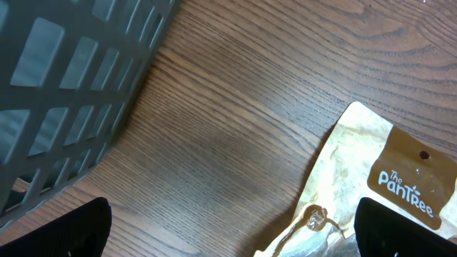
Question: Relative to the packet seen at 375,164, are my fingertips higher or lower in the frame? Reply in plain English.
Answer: In the frame, the fingertips appear lower than the packet seen at 375,164.

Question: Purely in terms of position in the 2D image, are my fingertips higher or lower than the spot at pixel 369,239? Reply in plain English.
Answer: In the 2D image, the fingertips appear higher than the spot at pixel 369,239.

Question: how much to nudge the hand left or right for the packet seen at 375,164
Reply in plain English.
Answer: Seen from the wrist camera, the packet seen at 375,164 is offset from the fingertips by 0.128 m right.

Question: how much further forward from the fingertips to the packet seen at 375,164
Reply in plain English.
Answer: Looking down the gripper's axis, the fingertips are behind the packet seen at 375,164 by 0.096 m.

